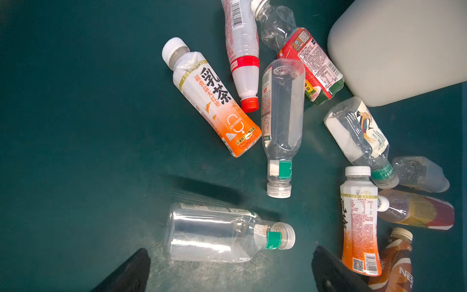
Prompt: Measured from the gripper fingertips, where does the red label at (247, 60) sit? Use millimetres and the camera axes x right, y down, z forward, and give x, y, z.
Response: [27, -193, 165]

